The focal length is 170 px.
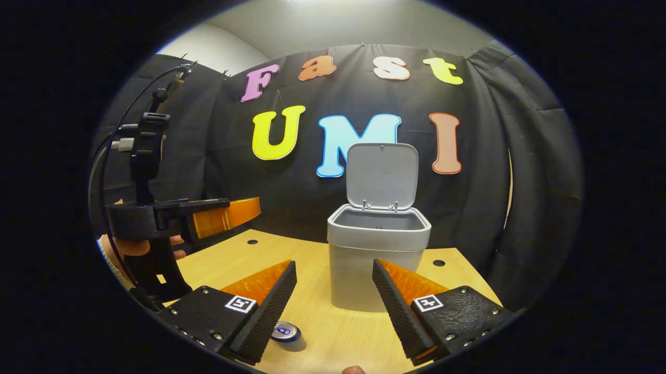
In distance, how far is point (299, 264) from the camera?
0.579 meters

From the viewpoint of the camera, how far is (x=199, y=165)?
2.587 feet

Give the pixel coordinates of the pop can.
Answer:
(287, 333)

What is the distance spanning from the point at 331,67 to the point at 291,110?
380 millimetres

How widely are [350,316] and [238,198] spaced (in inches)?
33.77

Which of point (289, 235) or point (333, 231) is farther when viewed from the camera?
point (289, 235)

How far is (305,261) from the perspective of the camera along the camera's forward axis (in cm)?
60.8

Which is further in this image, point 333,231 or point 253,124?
point 253,124

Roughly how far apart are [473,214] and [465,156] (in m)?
0.323

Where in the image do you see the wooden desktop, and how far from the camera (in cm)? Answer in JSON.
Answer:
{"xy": [229, 254], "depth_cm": 55.7}

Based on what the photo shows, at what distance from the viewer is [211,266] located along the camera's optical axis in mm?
437

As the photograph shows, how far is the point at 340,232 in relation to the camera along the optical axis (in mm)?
300

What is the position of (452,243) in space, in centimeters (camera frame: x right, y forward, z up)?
(60.9, 66.5, -30.3)

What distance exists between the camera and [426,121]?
0.586m

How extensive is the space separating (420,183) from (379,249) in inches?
19.33

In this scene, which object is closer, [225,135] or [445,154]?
[445,154]

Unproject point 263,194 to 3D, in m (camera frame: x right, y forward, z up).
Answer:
(-0.378, 0.810, -0.012)

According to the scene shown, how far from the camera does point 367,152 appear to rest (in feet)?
1.449

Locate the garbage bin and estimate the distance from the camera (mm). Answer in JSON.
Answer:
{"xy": [357, 267], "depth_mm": 295}

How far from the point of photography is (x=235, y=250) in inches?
23.78
